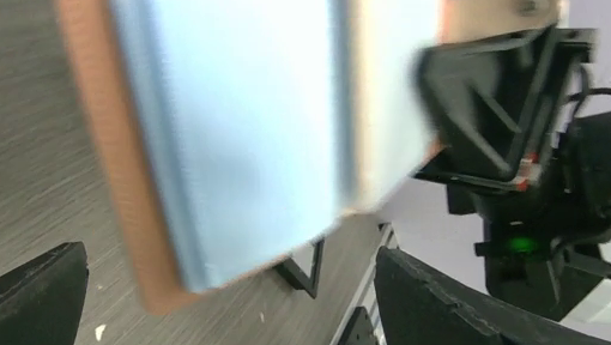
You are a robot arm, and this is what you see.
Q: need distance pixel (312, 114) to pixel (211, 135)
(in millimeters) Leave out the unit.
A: 38
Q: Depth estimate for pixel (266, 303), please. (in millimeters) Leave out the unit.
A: 470
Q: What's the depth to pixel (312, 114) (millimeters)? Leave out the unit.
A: 169
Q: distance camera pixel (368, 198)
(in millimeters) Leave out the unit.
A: 196
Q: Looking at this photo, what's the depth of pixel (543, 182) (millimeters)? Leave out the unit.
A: 328
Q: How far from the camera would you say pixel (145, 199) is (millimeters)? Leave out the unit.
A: 142
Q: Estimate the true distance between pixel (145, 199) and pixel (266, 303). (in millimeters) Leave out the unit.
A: 347
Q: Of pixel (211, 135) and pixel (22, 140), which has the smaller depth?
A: pixel (211, 135)
